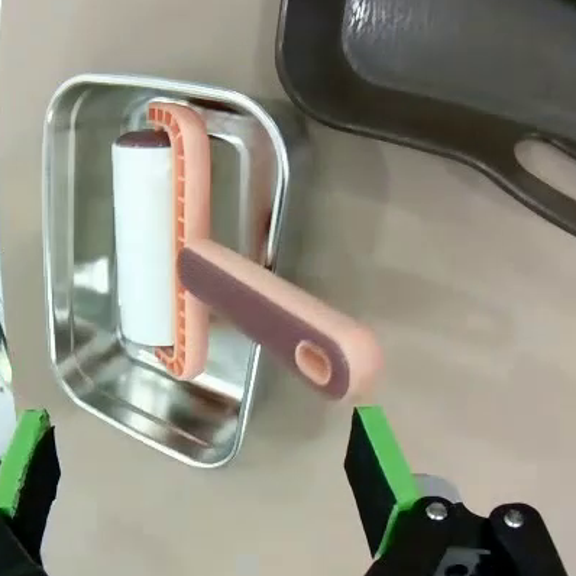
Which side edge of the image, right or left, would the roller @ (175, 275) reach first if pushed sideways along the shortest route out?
Left.
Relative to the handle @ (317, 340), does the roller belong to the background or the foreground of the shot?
The background.
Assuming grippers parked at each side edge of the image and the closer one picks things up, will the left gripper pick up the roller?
Yes.
